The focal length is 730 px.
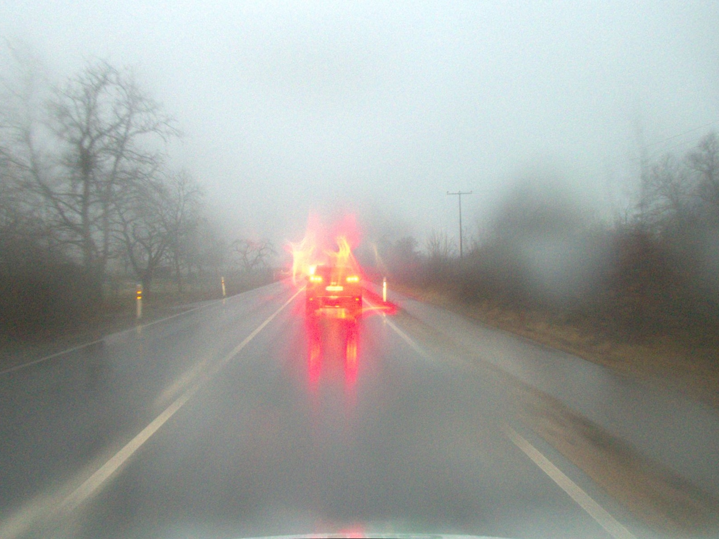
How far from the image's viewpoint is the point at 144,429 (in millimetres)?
6611

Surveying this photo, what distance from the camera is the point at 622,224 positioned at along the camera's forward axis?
16820 millimetres

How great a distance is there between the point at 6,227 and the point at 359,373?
10.3 m

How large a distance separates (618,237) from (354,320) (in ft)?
26.1

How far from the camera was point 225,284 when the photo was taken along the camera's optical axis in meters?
41.8

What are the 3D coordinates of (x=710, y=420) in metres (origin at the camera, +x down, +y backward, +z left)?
(1.65, -8.40, -4.03)

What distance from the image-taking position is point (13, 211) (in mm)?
18947

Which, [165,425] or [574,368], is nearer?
[165,425]

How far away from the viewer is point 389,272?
3254cm

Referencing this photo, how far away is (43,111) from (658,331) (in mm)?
22286

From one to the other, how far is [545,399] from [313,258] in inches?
499

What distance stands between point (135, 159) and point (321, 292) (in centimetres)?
1383

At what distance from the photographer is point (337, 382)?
2123 centimetres

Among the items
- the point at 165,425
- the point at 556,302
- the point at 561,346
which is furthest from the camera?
the point at 556,302

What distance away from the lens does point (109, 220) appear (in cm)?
2776

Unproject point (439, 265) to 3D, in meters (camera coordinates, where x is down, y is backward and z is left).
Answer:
(-0.25, -44.11, -4.84)

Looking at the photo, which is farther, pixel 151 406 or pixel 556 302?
pixel 556 302

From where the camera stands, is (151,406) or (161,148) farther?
(161,148)

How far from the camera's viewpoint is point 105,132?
25380mm

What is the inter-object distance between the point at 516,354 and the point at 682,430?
20.7 feet

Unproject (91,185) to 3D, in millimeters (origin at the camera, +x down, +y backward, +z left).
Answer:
(-3199, -28728, 10681)

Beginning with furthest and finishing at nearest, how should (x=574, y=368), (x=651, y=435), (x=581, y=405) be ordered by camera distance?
1. (x=574, y=368)
2. (x=581, y=405)
3. (x=651, y=435)

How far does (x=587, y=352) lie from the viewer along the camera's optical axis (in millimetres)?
14666
